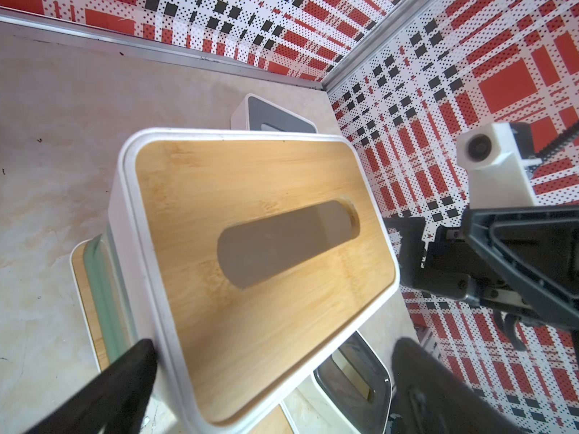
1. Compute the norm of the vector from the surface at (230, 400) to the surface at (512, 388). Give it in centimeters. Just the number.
83.2
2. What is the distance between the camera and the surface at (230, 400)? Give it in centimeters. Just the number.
9.1
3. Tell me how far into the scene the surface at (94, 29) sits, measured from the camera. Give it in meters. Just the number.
0.349
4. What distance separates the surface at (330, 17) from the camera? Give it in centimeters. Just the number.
54.0
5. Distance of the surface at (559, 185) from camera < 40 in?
Yes
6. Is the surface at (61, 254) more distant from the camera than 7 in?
Yes
